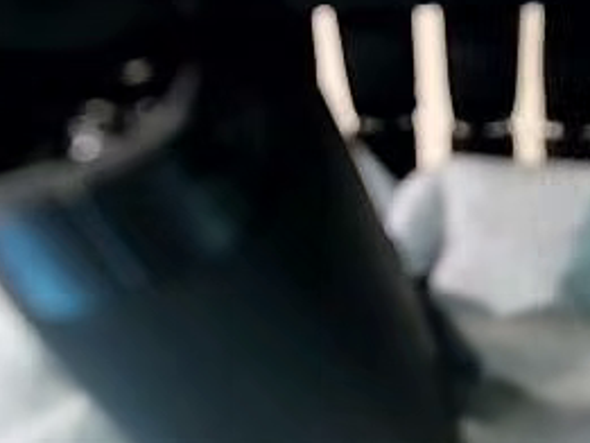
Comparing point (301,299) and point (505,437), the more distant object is point (505,437).
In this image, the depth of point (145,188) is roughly 7cm.
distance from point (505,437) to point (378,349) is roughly 5cm
